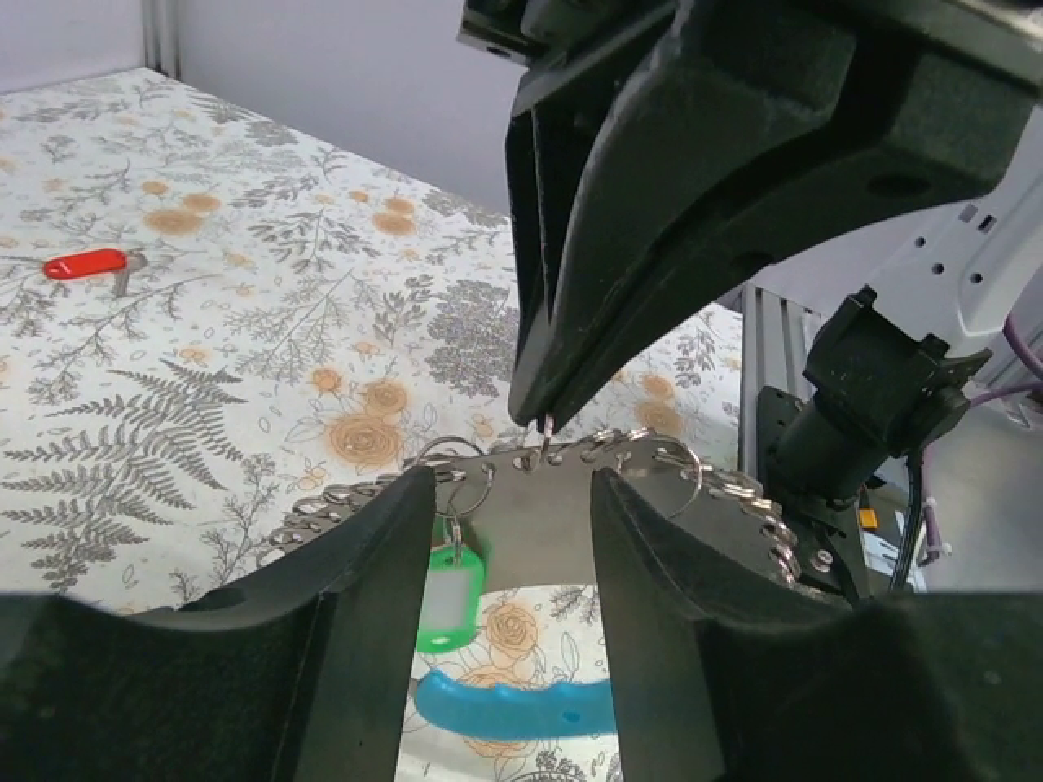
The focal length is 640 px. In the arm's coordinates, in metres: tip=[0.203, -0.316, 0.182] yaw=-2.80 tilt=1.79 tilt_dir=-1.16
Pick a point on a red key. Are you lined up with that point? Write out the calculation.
Red key: pixel (70, 267)
Where the gripper would land, going straight down: (509, 478)
Error right in the image ≈ -0.258 m
Error up in the image ≈ 0.273 m
Image right, in the arm's axes = (cos(yaw), sin(yaw)) = (cos(-2.80), sin(-2.80)) = (-0.942, -0.335)
Image up, in the arm's axes = (-sin(yaw), cos(yaw)) = (0.335, -0.942)
Move = error right × image right + error up × image up = -0.258 × (-0.942, -0.335) + 0.273 × (0.335, -0.942) = (0.334, -0.171) m
New position = tip + move = (0.203, -0.316) + (0.334, -0.171) = (0.537, -0.487) m
Distance to move = √(0.334² + (-0.171)²) = 0.375 m
Lined up (within 0.02 m)? 0.375 ≥ 0.02, so no
